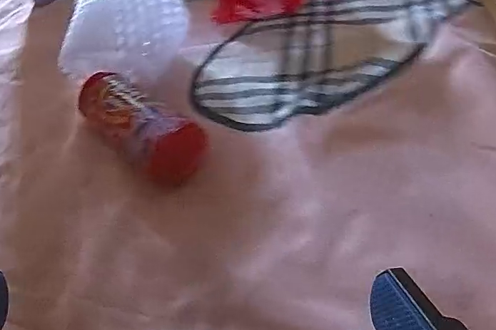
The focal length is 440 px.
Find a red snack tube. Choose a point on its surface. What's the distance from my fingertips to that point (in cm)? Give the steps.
Where the fingertips would meet: at (187, 263), depth ≈ 12.9 cm
Red snack tube: at (159, 140), depth ≈ 19.2 cm
Ahead = object depth − fingertip depth = 19.2 − 12.9 = 6.3 cm
Right of the fingertips ≈ -1.2 cm
Down from the fingertips ≈ -3.7 cm
Distance = √(ahead² + right² + down²) = √(6.3² + (-1.2)² + (-3.7)²) = 7.4 cm
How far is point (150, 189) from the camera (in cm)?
20.1
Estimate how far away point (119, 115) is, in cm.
21.4
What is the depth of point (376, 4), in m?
0.233
